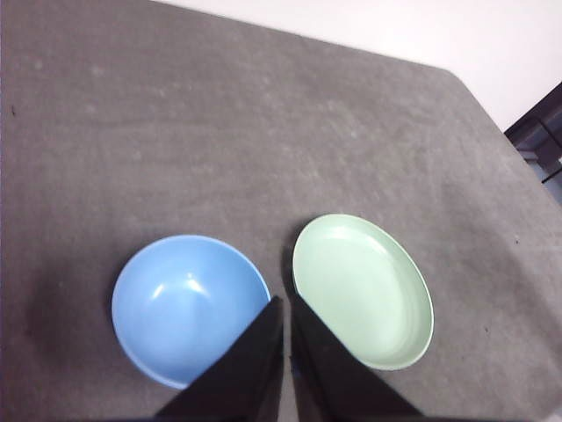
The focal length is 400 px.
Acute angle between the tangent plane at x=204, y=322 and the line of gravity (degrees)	79 degrees
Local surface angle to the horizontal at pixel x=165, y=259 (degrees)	65 degrees
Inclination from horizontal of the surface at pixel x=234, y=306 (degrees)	45 degrees
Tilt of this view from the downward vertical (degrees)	45 degrees
